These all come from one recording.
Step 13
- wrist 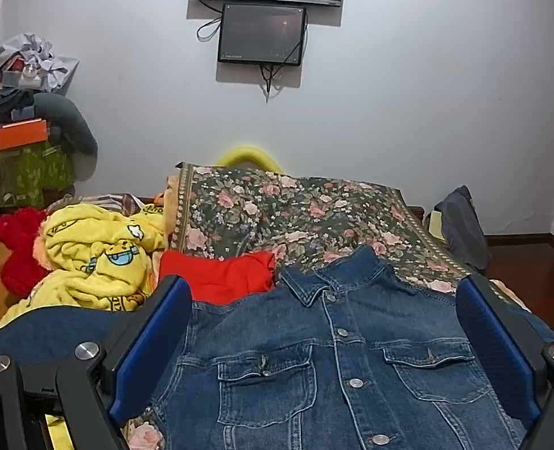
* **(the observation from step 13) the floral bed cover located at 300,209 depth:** 0.961 metres.
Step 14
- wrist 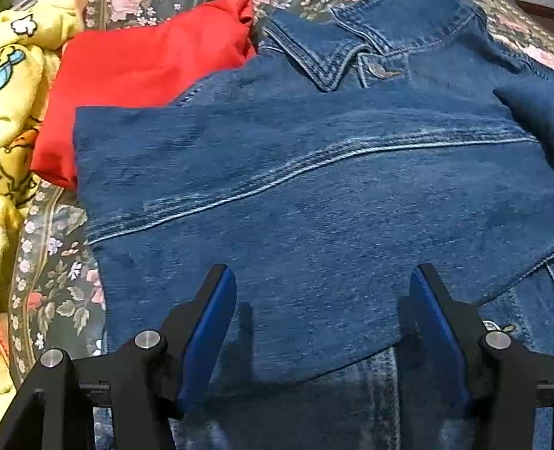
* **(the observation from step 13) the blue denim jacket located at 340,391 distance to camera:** 0.364 metres.
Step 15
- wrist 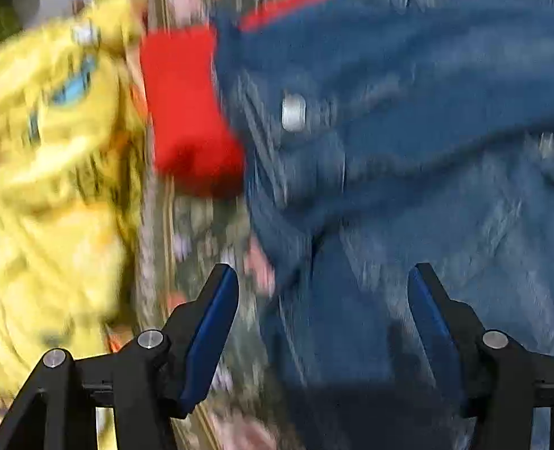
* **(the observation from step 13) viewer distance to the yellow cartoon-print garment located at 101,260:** 0.609 metres.
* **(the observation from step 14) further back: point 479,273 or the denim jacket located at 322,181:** The denim jacket located at 322,181.
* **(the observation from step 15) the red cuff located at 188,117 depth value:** 0.264 metres.
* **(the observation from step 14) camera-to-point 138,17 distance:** 0.399 metres.
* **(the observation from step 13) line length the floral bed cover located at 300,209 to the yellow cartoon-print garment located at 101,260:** 0.546 metres.
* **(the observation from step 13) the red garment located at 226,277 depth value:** 0.656 metres.
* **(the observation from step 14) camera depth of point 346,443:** 0.119 metres.
